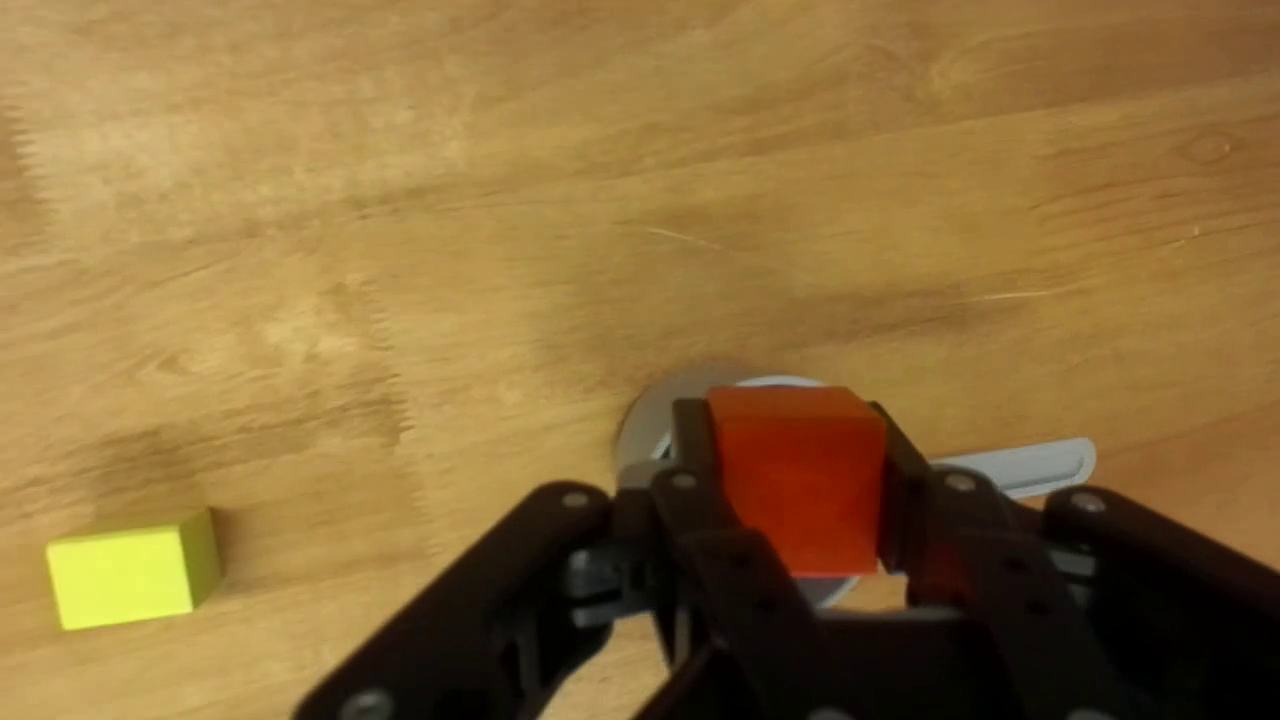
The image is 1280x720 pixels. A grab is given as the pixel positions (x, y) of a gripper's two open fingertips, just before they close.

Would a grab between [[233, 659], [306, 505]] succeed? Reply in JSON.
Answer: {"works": false, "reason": "misses"}

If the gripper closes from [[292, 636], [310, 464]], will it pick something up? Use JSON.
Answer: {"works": false, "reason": "misses"}

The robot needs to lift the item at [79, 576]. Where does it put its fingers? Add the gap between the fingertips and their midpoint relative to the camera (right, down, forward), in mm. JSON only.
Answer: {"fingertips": [[112, 626], [188, 464]], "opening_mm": 60, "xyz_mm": [-157, 58, 234]}

